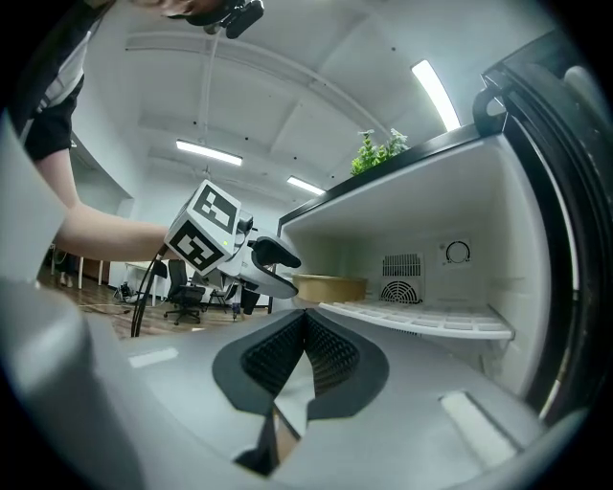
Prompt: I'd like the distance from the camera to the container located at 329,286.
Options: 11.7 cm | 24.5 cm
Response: 24.5 cm

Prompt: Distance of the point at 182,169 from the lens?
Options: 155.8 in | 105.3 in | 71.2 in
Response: 105.3 in

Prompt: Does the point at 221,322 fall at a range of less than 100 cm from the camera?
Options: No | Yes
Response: No

